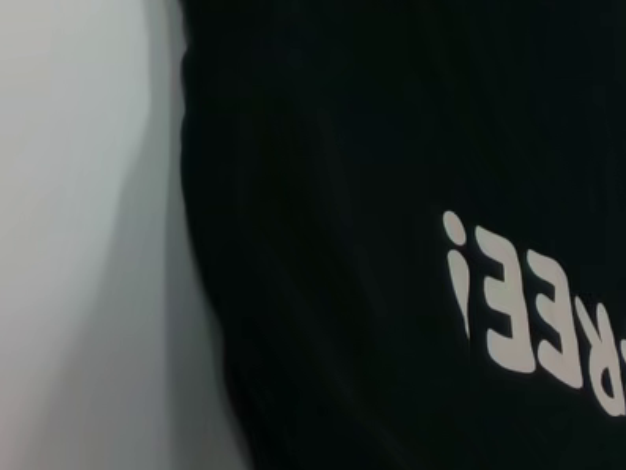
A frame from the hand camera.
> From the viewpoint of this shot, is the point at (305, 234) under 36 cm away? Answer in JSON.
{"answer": true}
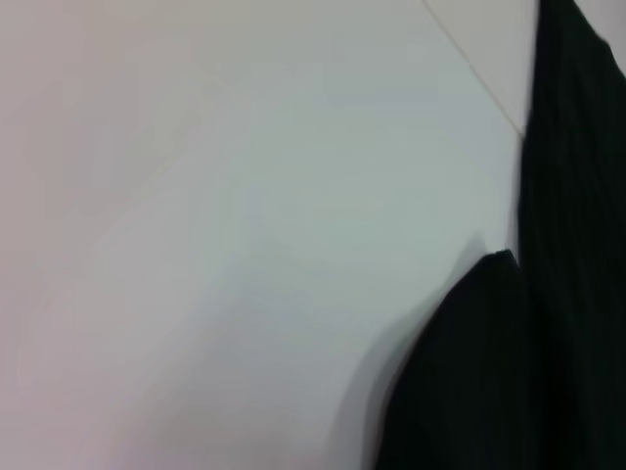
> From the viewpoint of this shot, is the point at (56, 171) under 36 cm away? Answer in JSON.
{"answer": true}
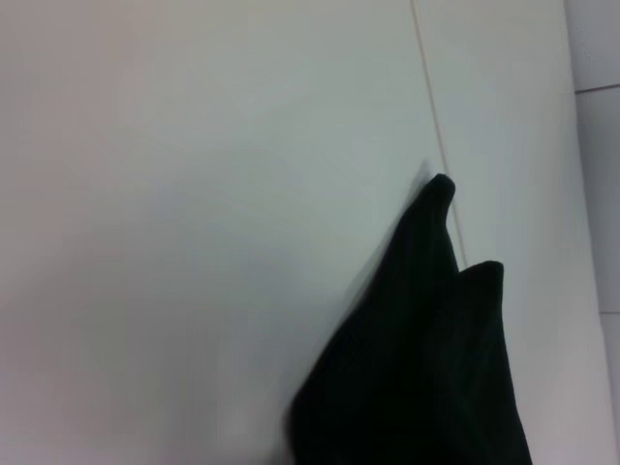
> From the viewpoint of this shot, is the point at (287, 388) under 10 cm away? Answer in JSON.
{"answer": false}
